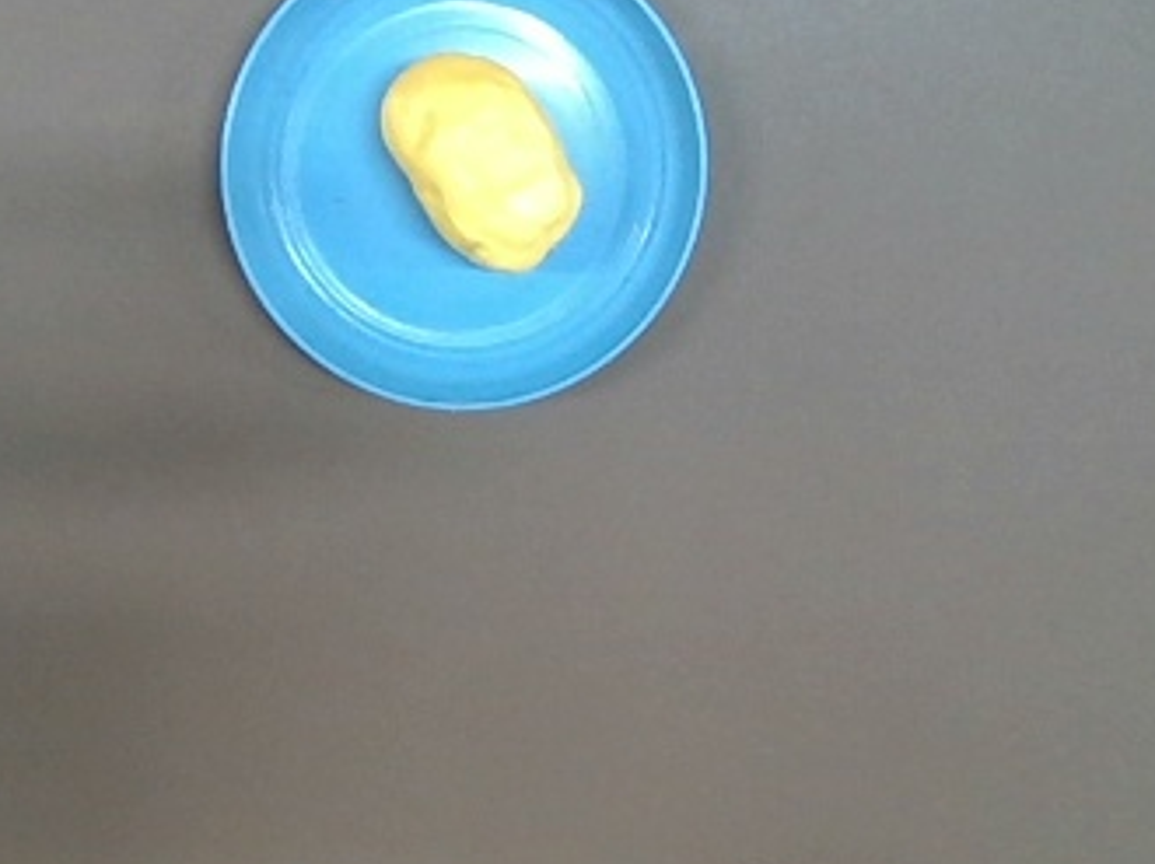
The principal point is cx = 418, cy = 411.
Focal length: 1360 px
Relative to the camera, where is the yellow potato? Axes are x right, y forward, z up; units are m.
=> (0.021, 0.516, 0.101)
